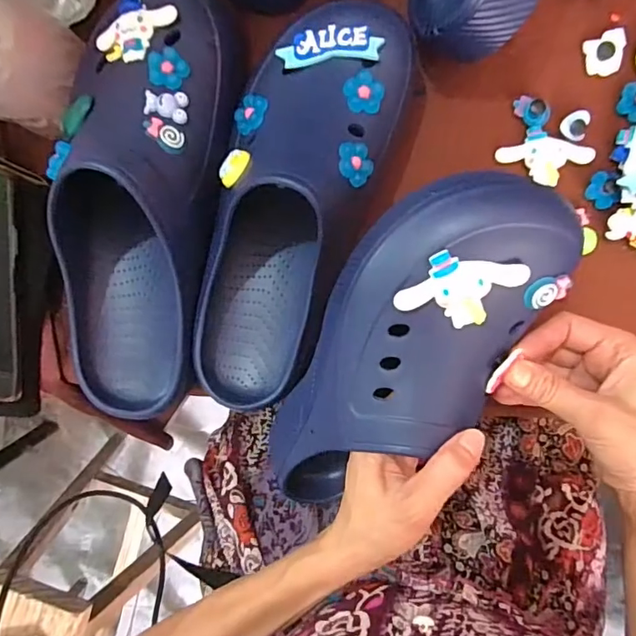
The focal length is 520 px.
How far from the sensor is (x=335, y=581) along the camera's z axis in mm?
289

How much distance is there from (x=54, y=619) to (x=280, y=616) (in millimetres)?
447

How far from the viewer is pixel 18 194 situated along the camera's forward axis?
1.284 feet

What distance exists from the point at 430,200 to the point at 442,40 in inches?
5.21

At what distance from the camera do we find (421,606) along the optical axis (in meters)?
0.30

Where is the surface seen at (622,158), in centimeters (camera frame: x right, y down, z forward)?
(21.3, -10.7, 36.5)

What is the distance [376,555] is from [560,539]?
0.24 m

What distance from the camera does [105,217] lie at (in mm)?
400

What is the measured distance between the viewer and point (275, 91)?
351mm

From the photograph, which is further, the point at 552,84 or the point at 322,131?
the point at 552,84

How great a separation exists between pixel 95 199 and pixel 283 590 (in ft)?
0.99

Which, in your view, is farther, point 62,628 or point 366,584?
point 62,628

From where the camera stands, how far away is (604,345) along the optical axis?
28.9cm

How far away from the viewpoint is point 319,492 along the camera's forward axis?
0.35m

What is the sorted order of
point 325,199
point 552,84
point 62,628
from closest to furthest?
point 325,199
point 552,84
point 62,628

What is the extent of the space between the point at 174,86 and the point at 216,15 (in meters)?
0.06

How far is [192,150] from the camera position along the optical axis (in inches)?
13.70

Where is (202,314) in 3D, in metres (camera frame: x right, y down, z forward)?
(-0.079, 0.001, 0.366)

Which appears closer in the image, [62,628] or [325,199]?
[325,199]

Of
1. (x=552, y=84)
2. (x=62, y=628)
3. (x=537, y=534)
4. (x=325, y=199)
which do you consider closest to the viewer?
(x=325, y=199)

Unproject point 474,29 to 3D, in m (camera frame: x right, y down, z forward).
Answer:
(0.094, -0.166, 0.323)

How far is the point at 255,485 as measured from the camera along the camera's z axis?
47.2 cm

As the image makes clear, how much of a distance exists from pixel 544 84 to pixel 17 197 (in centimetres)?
38.2
